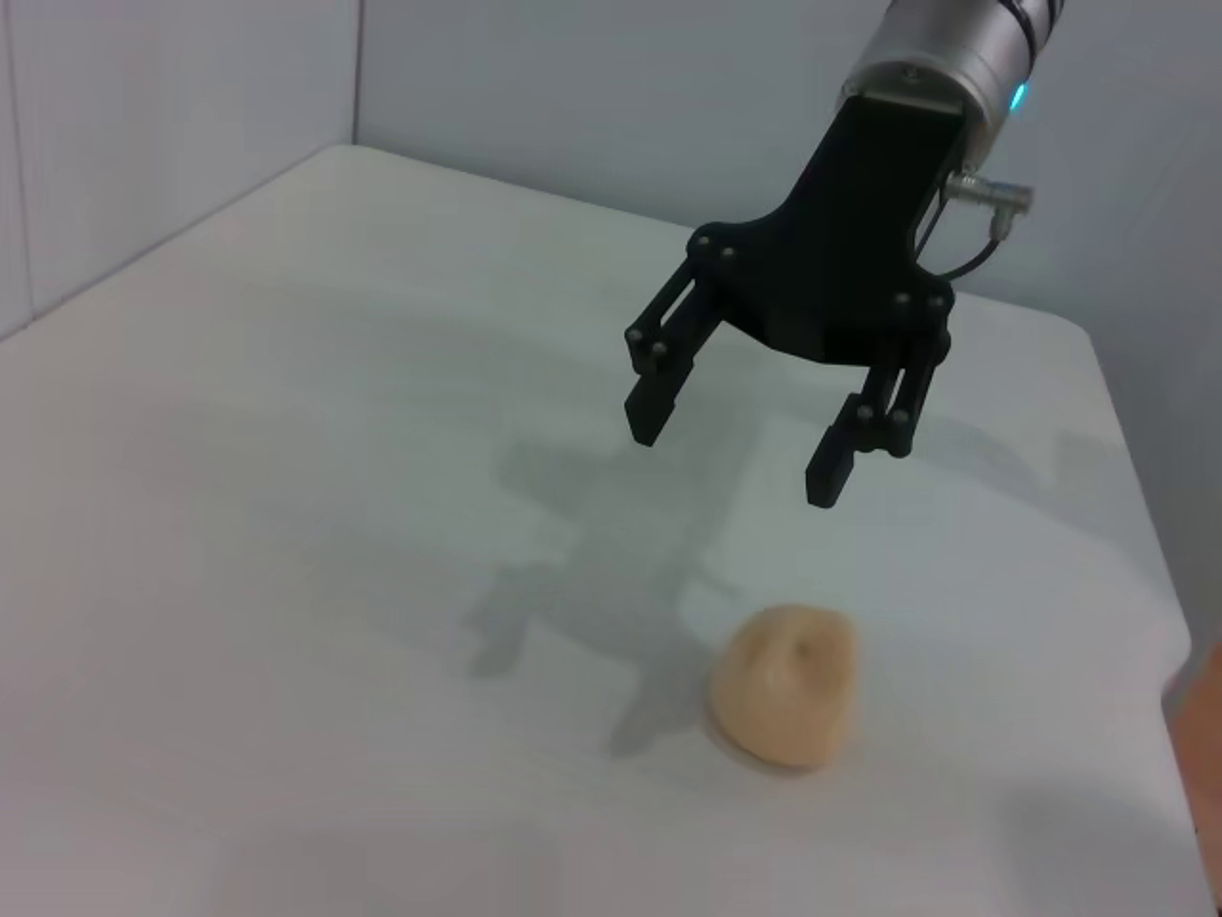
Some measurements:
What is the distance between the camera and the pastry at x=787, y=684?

I'd estimate 0.417 m.

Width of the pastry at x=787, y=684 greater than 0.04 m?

yes

